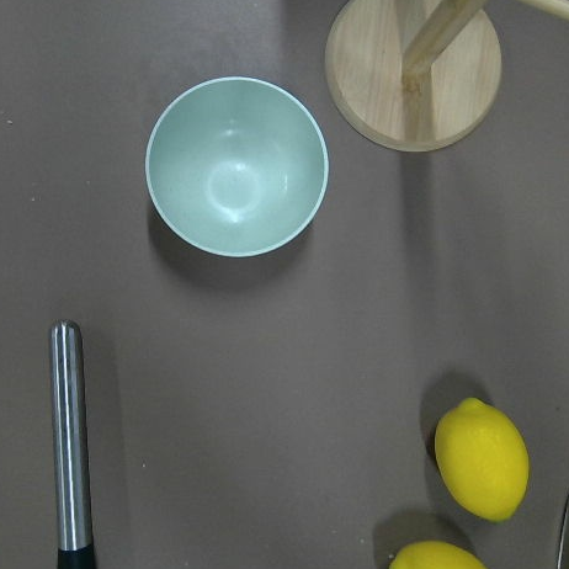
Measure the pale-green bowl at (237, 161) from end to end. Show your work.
Real size ≈ 13.3 cm
Edges: (173, 102), (301, 230)
Apparent size = √((301 − 173)² + (230 − 102)²) = 181 px
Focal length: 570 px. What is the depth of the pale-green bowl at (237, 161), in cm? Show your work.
Distance from the camera = focal length × real size ÷ apparent size = 570 × 13.3 ÷ 181 = 41.9 cm
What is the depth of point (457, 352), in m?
0.472
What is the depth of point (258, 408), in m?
0.461
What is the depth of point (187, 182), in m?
0.455
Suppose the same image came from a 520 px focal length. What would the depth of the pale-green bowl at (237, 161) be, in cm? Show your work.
Distance from the camera = focal length × real size ÷ apparent size = 520 × 13.3 ÷ 181 = 38.2 cm
